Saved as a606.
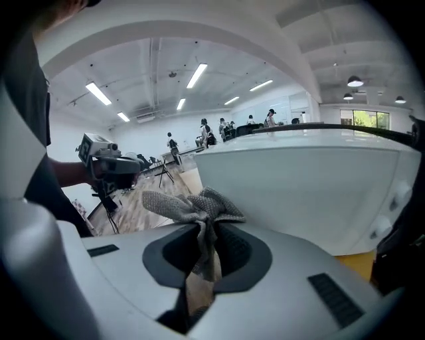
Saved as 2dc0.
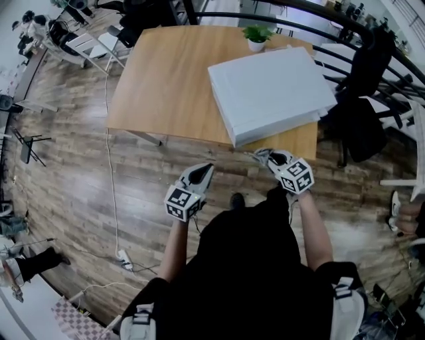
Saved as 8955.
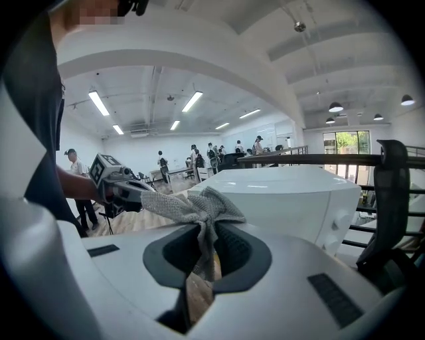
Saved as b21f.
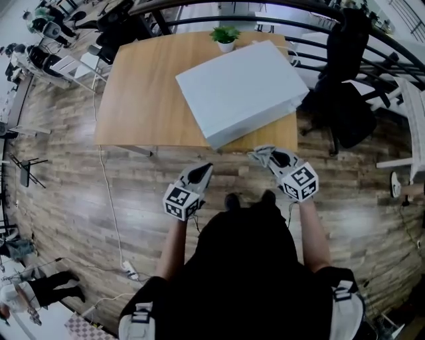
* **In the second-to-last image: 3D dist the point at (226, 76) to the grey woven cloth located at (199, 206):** 5.5 feet.
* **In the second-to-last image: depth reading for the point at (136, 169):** 15.0 feet.
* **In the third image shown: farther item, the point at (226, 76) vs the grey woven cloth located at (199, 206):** The point at (226, 76).
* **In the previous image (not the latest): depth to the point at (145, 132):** 15.3 feet.
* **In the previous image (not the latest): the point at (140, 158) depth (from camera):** 15.3 feet.
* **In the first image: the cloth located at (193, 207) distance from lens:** 0.3 feet.
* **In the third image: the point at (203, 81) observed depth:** 8.6 feet.
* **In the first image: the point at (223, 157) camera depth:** 0.5 feet.
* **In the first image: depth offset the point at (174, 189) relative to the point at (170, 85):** -1.9 feet.
